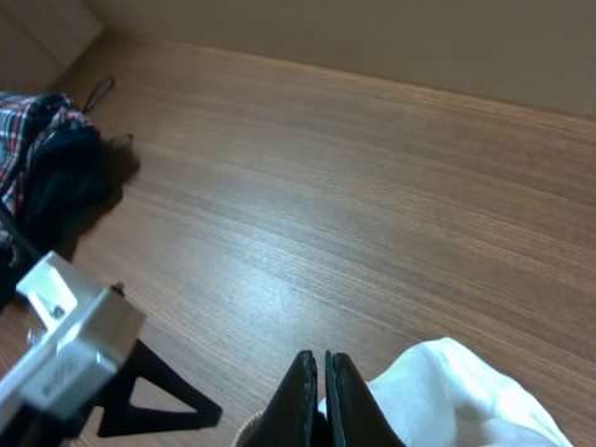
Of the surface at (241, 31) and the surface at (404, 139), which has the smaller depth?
The surface at (404, 139)
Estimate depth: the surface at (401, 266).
378 millimetres
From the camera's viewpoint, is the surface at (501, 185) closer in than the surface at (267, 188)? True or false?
True
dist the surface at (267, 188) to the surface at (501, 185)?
254 millimetres
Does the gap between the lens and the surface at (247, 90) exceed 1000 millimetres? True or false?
False
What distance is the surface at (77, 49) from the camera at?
772 millimetres
